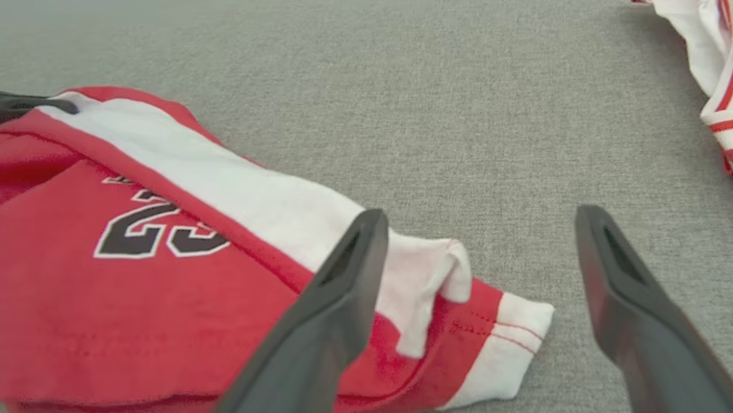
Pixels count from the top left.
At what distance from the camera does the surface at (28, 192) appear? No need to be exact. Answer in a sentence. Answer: The depth of the surface at (28, 192) is 7 in.
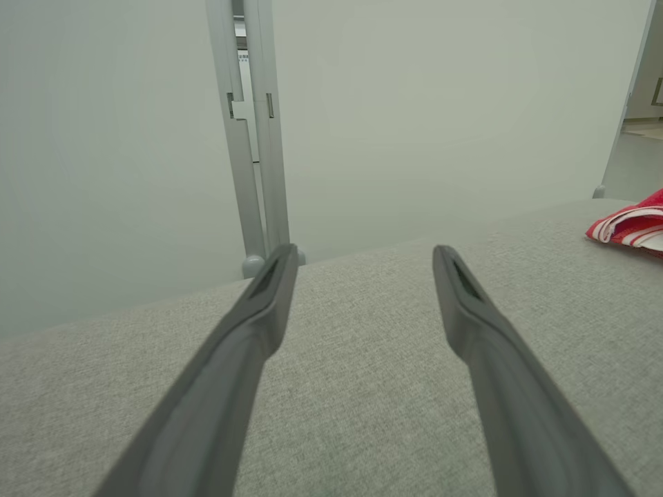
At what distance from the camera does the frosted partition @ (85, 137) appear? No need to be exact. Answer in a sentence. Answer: The depth of the frosted partition @ (85, 137) is 17 in.
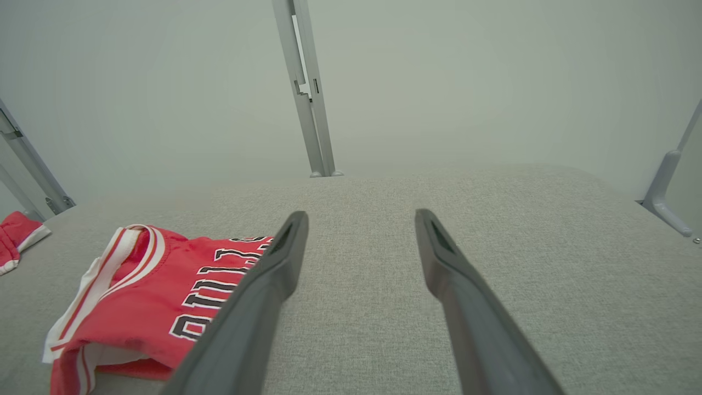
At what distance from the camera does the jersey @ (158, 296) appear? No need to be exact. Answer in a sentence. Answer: The depth of the jersey @ (158, 296) is 9 in.
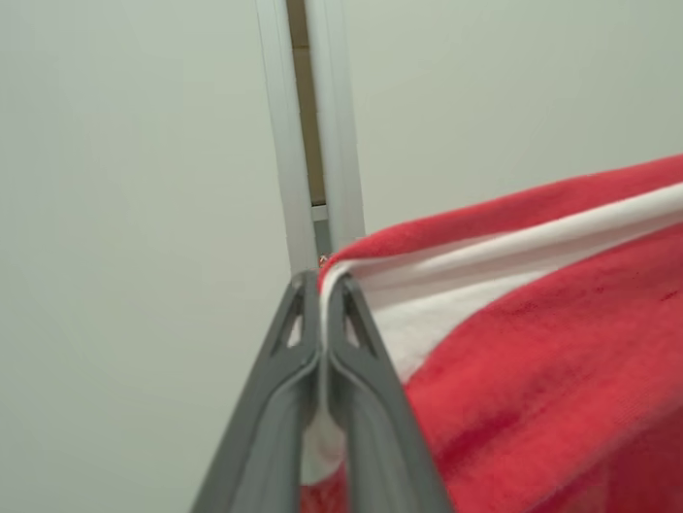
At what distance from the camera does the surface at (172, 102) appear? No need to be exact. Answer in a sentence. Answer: The depth of the surface at (172, 102) is 17 in.
